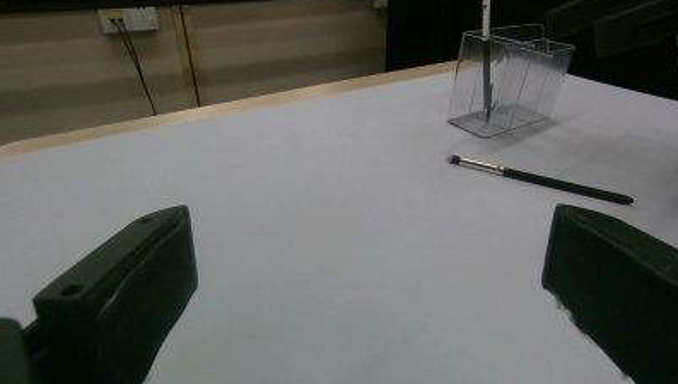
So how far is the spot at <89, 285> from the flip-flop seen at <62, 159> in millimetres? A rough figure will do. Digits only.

Flip-flop not visible.

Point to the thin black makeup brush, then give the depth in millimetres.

<537, 178>, 332 millimetres

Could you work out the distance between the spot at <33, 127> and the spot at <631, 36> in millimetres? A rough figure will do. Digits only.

1542

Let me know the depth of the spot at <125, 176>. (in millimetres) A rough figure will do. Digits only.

324

